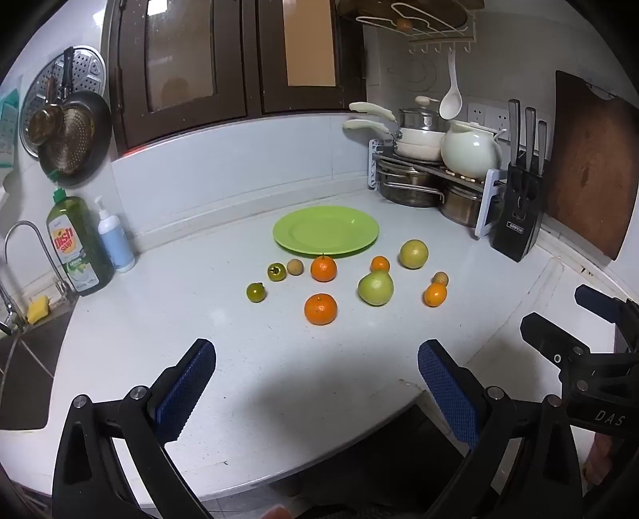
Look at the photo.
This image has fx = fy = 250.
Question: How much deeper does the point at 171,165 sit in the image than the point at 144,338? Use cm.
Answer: by 17.2 centimeters

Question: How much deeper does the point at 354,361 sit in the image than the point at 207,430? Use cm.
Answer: by 7.0 centimeters

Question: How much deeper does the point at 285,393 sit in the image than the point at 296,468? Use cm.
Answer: by 6.8 centimeters

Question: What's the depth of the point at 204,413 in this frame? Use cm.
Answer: Depth: 21.6 centimeters.

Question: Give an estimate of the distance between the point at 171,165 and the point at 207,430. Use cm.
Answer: Just about 54.9 centimeters.

